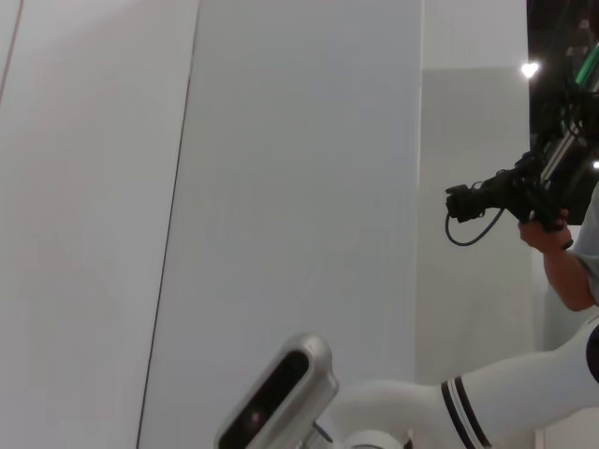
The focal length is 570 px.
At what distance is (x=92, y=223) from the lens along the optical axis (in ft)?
2.323

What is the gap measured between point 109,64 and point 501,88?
1664mm

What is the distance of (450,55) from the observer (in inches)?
83.93

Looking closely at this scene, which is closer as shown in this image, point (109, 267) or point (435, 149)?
point (109, 267)

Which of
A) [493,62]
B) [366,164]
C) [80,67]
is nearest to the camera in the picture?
[80,67]

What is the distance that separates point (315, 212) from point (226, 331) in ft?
0.746

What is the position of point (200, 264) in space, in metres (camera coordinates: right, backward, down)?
(-0.145, -0.895, 0.058)

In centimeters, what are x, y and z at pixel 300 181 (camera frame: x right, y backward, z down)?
(1.2, -90.7, -7.4)

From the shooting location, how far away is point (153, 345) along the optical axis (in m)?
0.872

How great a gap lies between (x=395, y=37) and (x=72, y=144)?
564 millimetres

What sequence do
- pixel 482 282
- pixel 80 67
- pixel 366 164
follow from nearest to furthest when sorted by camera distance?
1. pixel 80 67
2. pixel 366 164
3. pixel 482 282

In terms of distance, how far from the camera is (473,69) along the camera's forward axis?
2.100 meters

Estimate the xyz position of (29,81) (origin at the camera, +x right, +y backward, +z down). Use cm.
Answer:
(-27.2, -59.4, -15.0)

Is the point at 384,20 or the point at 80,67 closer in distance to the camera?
the point at 80,67

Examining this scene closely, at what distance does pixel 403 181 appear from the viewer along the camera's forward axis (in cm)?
88.6

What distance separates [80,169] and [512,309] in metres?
1.447

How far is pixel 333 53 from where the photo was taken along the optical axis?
0.966 m

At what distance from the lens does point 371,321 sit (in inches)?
32.75

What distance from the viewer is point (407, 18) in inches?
38.12

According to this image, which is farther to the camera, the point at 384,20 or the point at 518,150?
the point at 518,150

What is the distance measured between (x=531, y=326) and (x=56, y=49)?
1556 mm

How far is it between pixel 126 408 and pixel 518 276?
135.6cm

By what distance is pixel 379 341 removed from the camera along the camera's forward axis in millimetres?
823
